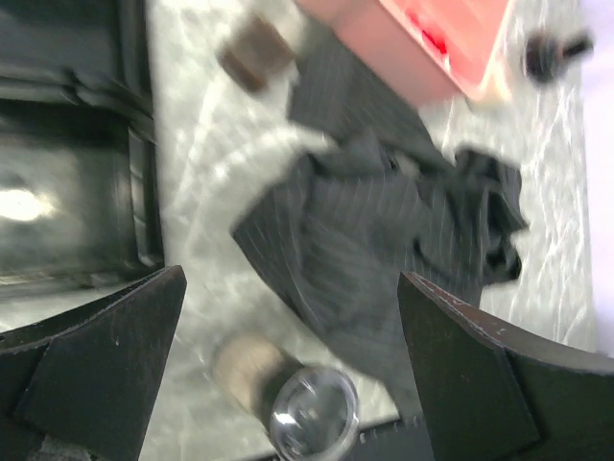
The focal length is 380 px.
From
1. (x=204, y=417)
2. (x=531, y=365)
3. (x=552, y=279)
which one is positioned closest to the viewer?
(x=531, y=365)

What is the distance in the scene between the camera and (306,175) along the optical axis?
1.142 feet

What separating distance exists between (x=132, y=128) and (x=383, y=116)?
27.9cm

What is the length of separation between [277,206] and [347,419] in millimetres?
170

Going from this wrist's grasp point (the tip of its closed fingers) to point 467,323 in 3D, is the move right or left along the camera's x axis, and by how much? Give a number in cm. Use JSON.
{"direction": "right", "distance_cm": 4.5}

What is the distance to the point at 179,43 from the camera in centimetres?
32.9

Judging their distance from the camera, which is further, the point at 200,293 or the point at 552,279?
the point at 552,279

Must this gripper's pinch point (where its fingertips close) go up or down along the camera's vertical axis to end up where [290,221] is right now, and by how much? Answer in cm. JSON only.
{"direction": "up", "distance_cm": 2.7}

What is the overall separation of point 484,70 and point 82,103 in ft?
1.323

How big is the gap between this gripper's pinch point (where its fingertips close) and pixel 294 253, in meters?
0.165

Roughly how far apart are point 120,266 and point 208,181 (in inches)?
4.04

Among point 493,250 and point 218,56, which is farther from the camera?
point 493,250

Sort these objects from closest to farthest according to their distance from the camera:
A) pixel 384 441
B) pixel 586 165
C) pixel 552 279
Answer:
pixel 384 441 → pixel 552 279 → pixel 586 165

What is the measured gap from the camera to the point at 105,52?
0.971 ft

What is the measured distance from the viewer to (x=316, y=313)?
0.334 m

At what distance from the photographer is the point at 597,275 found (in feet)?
2.311

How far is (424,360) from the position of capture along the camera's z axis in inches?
4.52

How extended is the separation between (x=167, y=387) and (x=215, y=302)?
3.12 inches

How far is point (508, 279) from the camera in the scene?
0.425 meters

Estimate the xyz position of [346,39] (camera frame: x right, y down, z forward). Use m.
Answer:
(0.045, -0.210, 0.407)

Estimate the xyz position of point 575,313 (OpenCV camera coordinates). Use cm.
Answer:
(47.7, 14.2, 65.7)

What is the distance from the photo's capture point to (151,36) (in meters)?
0.317

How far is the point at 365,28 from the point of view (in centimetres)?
38.1

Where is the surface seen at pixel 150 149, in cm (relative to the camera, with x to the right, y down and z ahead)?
(-11.5, -6.2, 27.7)

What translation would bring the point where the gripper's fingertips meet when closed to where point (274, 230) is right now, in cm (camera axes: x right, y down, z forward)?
(-2.0, -2.0, 16.8)

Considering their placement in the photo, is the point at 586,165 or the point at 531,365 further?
the point at 586,165

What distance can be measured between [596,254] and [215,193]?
73.7 cm
